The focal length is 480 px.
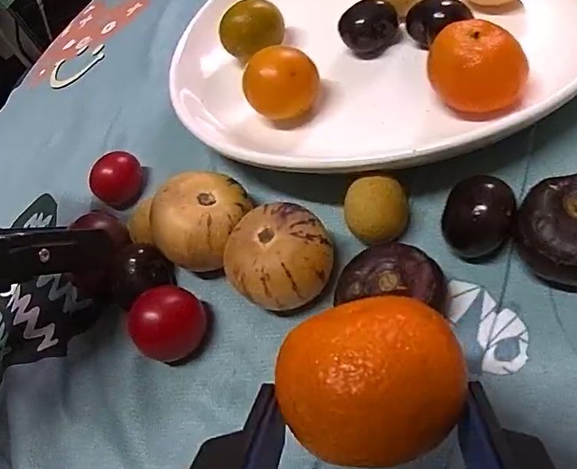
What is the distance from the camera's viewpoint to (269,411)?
10.5 cm

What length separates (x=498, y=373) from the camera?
14.5 centimetres

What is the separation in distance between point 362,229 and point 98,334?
13.9 centimetres

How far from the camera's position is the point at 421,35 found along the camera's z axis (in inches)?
8.69

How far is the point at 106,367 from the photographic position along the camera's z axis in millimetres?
209

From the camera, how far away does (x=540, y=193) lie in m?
0.154

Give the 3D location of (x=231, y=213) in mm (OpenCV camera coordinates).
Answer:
(-24, -9, 198)

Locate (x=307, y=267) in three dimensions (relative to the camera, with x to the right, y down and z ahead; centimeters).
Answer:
(0.7, 1.2, 16.9)

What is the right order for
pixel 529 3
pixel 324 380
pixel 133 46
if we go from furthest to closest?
pixel 133 46 > pixel 529 3 > pixel 324 380

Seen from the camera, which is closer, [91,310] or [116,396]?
[116,396]

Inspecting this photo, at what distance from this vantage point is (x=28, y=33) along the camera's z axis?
1590 millimetres

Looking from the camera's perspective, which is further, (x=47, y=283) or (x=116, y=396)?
(x=47, y=283)

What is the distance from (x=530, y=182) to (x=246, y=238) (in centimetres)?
11.5

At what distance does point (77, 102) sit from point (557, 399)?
0.391 metres

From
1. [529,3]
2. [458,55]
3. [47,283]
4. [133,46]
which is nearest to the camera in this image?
[458,55]

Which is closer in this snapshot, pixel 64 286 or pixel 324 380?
pixel 324 380

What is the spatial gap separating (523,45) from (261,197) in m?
0.155

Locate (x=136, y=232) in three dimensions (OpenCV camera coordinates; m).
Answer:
(-0.074, -0.002, 0.222)

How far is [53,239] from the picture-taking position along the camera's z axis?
0.187 m

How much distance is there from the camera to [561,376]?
13.5 cm

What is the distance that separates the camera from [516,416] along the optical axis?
0.444ft

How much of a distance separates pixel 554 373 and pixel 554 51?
160mm

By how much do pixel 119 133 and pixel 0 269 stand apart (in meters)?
0.178
